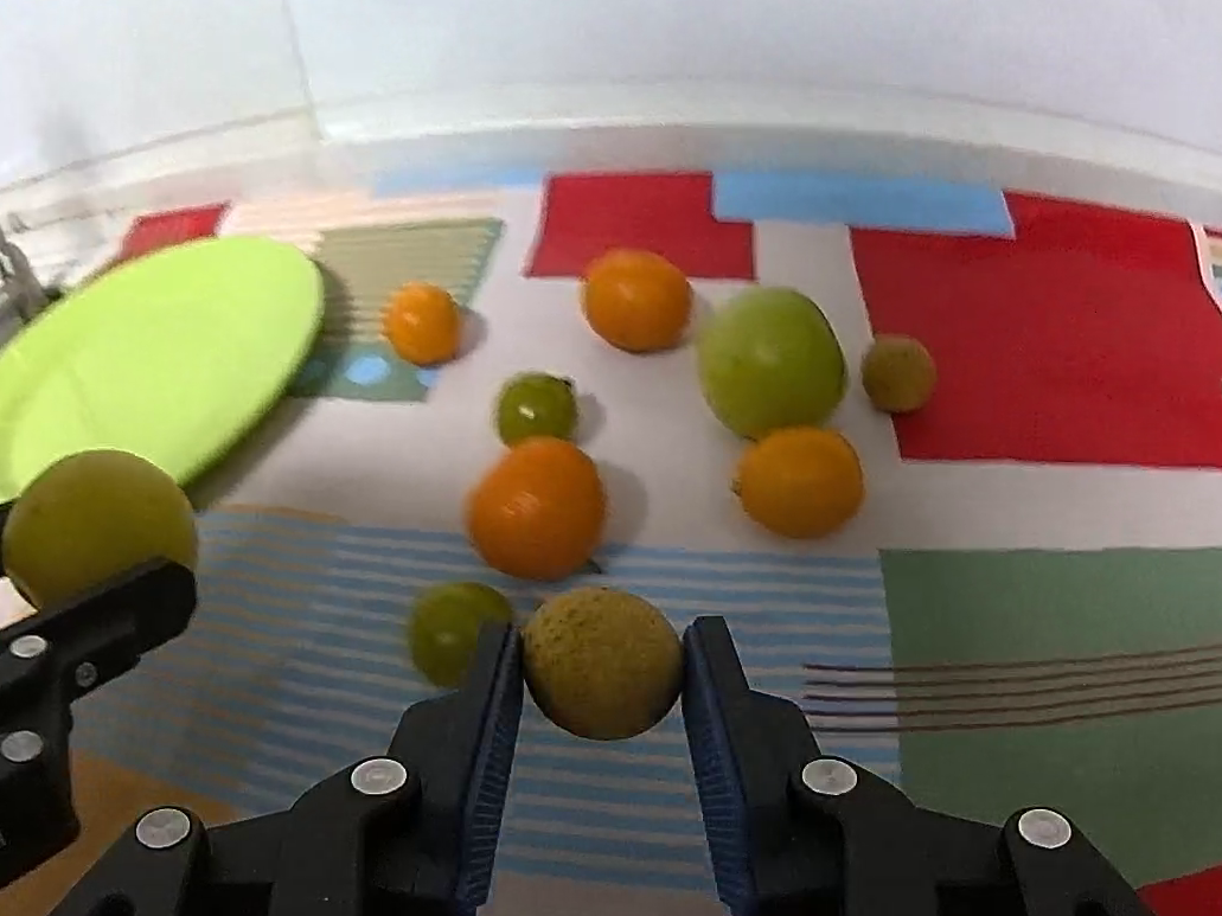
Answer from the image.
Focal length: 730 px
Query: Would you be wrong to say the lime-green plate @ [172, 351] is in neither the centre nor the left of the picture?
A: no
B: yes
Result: B
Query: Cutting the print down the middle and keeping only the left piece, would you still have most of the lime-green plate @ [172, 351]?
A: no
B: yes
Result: B
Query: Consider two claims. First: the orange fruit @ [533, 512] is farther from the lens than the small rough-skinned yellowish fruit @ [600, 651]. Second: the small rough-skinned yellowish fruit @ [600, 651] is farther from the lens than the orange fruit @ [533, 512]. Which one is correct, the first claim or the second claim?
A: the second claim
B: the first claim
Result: B
